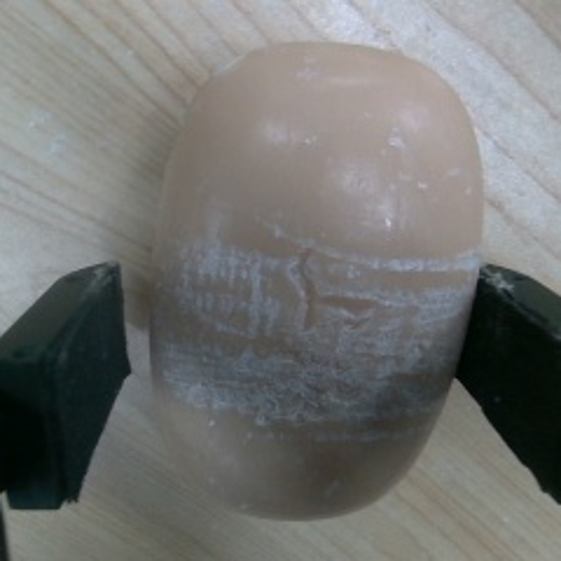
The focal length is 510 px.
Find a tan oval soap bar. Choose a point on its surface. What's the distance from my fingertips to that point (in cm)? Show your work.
Where the fingertips would meet: pixel (301, 309), depth ≈ 11.2 cm
Tan oval soap bar: pixel (314, 258), depth ≈ 6.9 cm
Forward = object depth - fingertip depth = 6.9 - 11.2 = -4.3 cm
Right of the fingertips ≈ -0.2 cm
Down from the fingertips ≈ -1.0 cm
Distance = √(forward² + right² + down²) = √((-4.3)² + (-0.2)² + (-1.0)²) = 4.4 cm
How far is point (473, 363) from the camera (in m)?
0.087
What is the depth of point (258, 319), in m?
0.072
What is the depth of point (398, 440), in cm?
8.1
